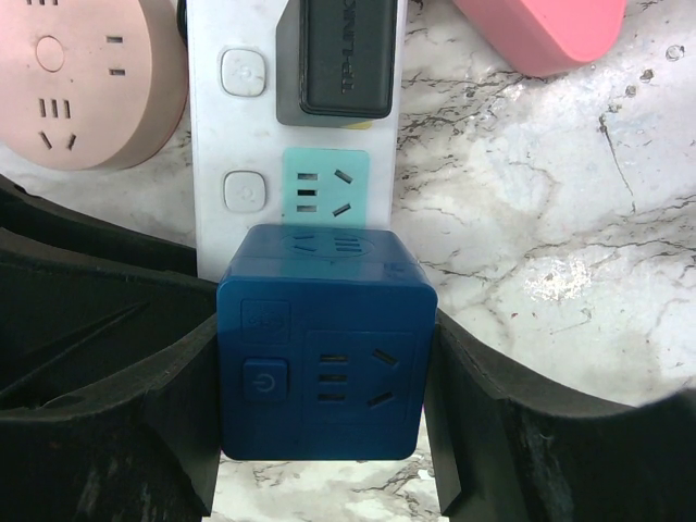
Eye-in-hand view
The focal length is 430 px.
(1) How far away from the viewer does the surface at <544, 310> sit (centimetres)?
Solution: 20.2 cm.
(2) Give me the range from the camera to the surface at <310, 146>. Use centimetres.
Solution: 16.1 cm.
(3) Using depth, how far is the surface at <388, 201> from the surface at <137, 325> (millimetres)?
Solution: 103 mm.
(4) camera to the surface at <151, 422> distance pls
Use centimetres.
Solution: 7.9 cm.
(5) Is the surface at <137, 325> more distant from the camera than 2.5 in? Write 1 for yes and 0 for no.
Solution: 1
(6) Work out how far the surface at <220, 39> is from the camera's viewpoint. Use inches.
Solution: 5.8 in.
